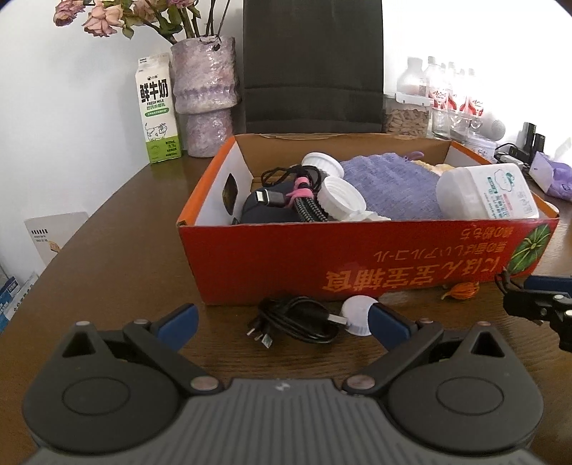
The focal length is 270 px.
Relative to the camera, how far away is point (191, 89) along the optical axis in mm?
406

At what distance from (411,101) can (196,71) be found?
0.402 metres

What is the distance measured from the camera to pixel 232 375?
0.474 feet

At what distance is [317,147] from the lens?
0.343 metres

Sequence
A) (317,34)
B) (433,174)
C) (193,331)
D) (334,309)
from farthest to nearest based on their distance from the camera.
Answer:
(317,34) → (433,174) → (334,309) → (193,331)

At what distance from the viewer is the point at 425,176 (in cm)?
23.9

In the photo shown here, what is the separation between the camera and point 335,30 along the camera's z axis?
36.0 centimetres

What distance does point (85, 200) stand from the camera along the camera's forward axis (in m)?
0.666

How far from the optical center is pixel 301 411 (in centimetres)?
4.9

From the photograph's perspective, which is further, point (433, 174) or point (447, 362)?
point (433, 174)

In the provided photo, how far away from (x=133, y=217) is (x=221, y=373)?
10.15 inches

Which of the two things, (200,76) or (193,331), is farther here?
(200,76)

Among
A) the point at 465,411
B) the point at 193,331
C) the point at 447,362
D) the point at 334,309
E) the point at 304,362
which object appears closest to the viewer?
the point at 465,411

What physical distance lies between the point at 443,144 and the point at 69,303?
51.3 cm

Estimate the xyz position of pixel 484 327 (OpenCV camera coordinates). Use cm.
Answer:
(7.4, 3.3, 7.5)

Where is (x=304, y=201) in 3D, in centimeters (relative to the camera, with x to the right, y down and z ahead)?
(1.6, -2.8, 19.9)

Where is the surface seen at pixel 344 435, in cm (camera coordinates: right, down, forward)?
(1.2, 3.9, 4.1)

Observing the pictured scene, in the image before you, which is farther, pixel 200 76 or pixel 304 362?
pixel 200 76

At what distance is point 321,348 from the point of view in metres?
0.158

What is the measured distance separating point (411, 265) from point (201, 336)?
15.1 cm

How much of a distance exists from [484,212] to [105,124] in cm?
78.4

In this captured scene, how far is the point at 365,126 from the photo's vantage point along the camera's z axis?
17.90 inches

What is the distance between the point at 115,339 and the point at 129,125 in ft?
2.166
